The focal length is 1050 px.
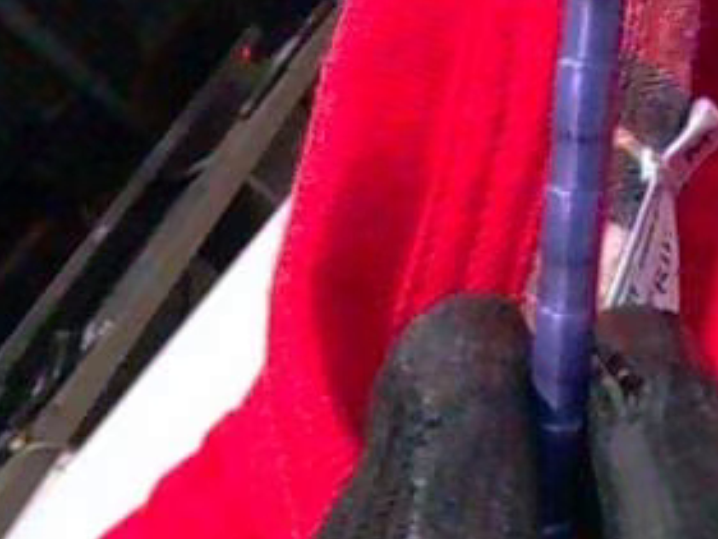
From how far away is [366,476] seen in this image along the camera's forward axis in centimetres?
6.9

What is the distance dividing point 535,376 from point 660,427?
12 millimetres

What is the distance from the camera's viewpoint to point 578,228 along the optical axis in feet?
0.246

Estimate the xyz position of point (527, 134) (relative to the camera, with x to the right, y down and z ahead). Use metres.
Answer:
(0.019, -0.015, 0.114)

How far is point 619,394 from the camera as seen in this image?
2.88 inches

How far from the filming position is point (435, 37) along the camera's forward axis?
0.382ft

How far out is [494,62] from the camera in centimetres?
11.5

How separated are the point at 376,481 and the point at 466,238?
0.174 ft

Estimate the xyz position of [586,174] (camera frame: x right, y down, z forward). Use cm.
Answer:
(1.7, -0.7, 7.4)

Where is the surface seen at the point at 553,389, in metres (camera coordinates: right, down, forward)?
(0.015, 0.009, 0.077)

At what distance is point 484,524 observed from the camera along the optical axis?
2.45 inches

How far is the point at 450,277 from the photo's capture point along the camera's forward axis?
0.116 m

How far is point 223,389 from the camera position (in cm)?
57.4

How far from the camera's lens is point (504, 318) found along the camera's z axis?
0.081 m

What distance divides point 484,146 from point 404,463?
0.056 metres
